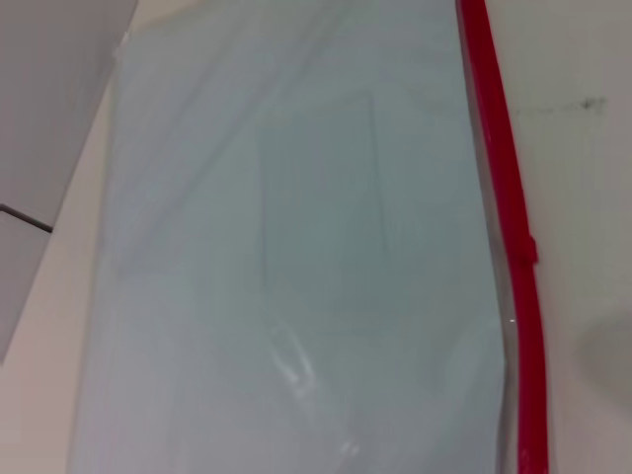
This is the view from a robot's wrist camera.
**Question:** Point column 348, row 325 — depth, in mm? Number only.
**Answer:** 254

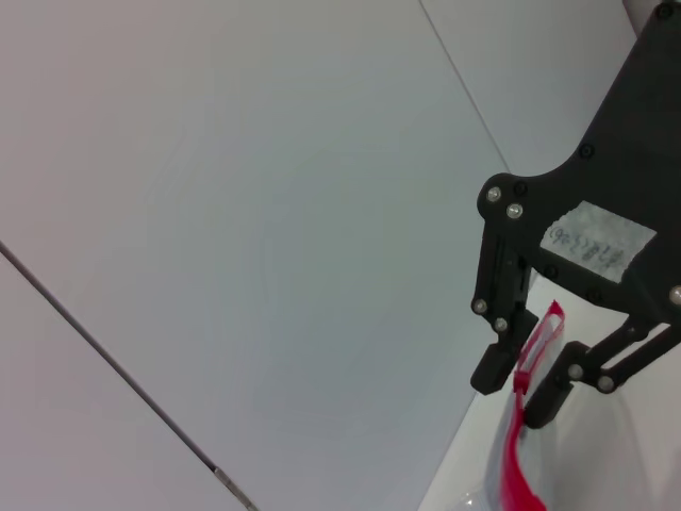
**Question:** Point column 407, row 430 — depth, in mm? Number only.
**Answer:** 496

